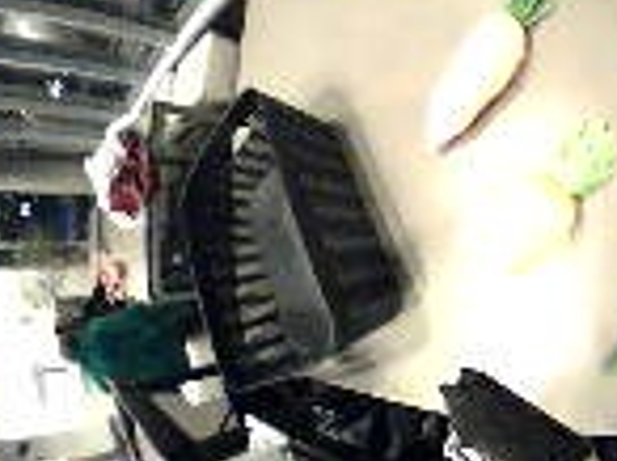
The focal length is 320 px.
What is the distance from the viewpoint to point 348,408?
1.695ft

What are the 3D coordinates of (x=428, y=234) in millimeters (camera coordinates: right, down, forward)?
(143, 5, 362)

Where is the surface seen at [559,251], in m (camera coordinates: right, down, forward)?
(0.239, 0.021, 0.242)

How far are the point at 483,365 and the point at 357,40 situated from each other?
50.3 centimetres

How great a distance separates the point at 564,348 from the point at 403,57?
0.416 metres

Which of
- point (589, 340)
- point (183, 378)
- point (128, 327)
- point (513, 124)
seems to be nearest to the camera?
point (589, 340)

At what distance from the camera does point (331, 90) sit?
1.642 ft

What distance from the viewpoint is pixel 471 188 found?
0.319 meters

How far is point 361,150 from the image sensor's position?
44.8 cm

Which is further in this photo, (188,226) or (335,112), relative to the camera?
(188,226)

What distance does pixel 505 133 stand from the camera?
287 millimetres

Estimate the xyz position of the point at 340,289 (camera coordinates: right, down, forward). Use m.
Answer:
(0.030, 0.060, 0.321)

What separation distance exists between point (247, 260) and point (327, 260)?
0.315m

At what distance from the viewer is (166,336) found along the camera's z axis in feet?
6.684

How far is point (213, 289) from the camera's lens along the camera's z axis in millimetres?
558

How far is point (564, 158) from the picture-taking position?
217 mm

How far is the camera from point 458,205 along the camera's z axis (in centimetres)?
33.1

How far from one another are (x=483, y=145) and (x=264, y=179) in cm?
42.7

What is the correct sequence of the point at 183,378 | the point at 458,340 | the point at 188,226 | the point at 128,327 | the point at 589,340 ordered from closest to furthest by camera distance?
the point at 589,340 < the point at 458,340 < the point at 188,226 < the point at 183,378 < the point at 128,327

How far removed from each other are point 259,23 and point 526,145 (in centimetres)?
69.6

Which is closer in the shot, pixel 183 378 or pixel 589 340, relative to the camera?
pixel 589 340

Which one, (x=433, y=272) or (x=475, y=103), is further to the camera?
(x=433, y=272)

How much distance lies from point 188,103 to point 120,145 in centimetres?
63.6
